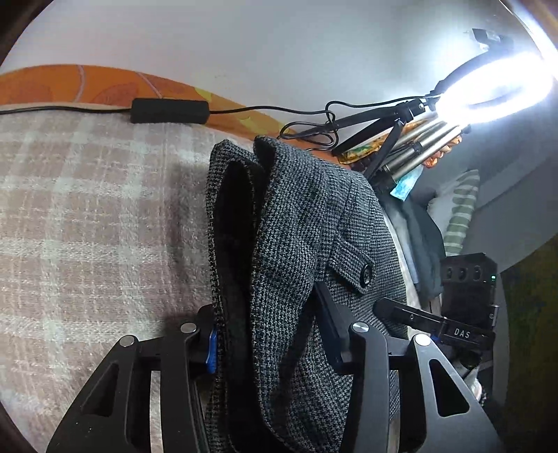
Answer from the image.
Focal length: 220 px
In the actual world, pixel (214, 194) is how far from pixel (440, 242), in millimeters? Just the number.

656

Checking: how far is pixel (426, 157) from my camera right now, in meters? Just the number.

0.331

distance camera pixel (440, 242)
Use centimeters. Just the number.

49.8

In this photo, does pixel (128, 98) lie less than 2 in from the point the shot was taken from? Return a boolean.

false

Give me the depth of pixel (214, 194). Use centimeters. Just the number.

10.4

